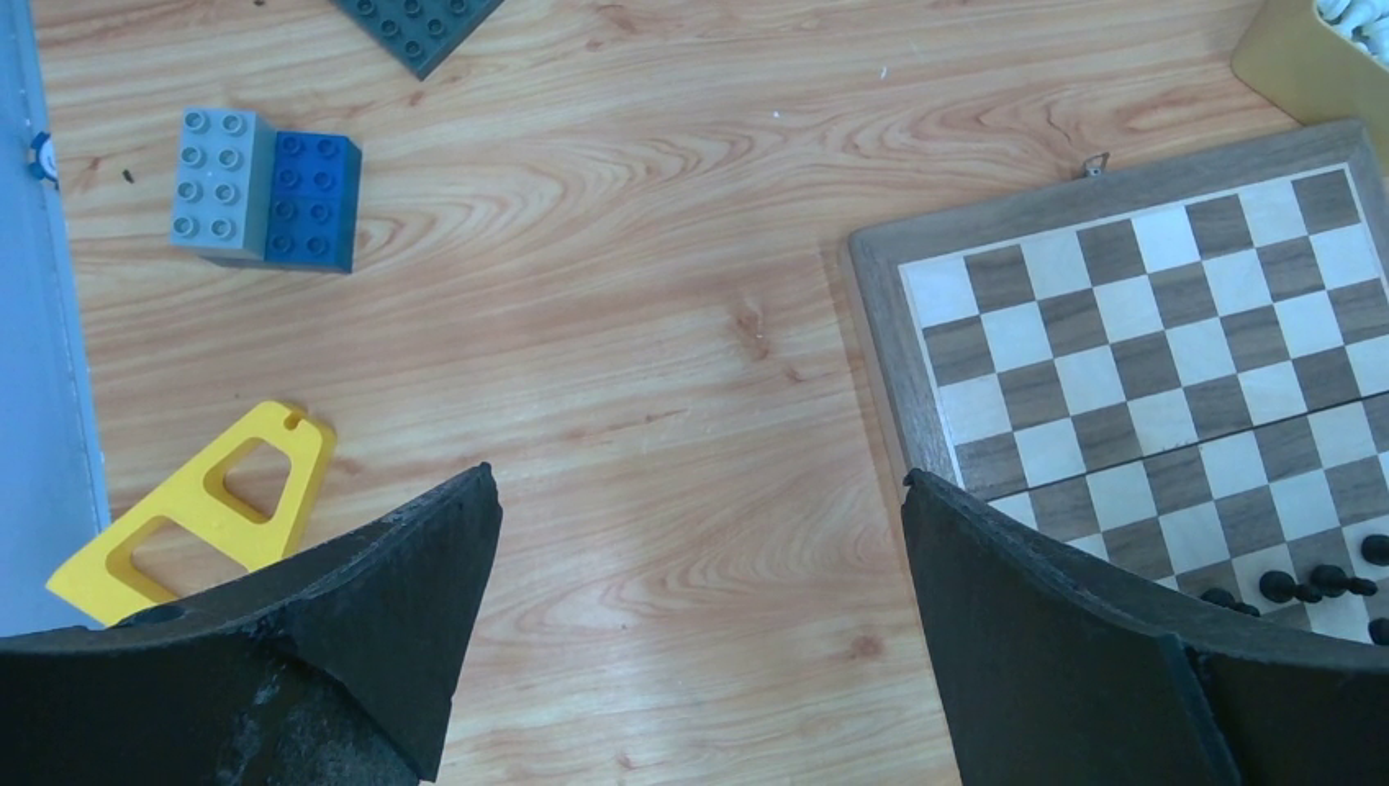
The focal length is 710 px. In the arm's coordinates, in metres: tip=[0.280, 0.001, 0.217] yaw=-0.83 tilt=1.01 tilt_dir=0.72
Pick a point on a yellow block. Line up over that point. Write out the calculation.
Yellow block: pixel (99, 582)
Where the gripper would land: (685, 483)
Offset right in the image ~ -0.265 m
Offset up in the image ~ -0.048 m
Image right, in the arm's axes = (cos(yaw), sin(yaw)) = (cos(-0.83), sin(-0.83)) = (0.675, -0.738)
Image up, in the arm's axes = (-sin(yaw), cos(yaw)) = (0.738, 0.675)
Move = offset right * image right + offset up * image up = -0.265 * (0.675, -0.738) + (-0.048) * (0.738, 0.675) = (-0.214, 0.163) m
Target = tip + move = (0.280, 0.001) + (-0.214, 0.163) = (0.066, 0.164) m
Distance to move = sqrt((-0.214)**2 + 0.163**2) = 0.269 m
Lined up to begin with (within 0.02 m)? 0.269 >= 0.02, so no
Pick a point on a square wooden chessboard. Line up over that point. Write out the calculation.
Square wooden chessboard: pixel (1126, 320)
Where the gripper would land: (685, 483)
Offset right in the image ~ 0.218 m
Offset up in the image ~ 0.085 m
Image right, in the arm's axes = (cos(yaw), sin(yaw)) = (cos(-0.83), sin(-0.83)) = (0.675, -0.738)
Image up, in the arm's axes = (-sin(yaw), cos(yaw)) = (0.738, 0.675)
Move = offset right * image right + offset up * image up = 0.218 * (0.675, -0.738) + 0.085 * (0.738, 0.675) = (0.210, -0.104) m
Target = tip + move = (0.280, 0.001) + (0.210, -0.104) = (0.490, -0.103) m
Distance to move = sqrt(0.210**2 + (-0.104)**2) = 0.234 m
Lined up to begin with (within 0.02 m)? 0.234 >= 0.02, so no
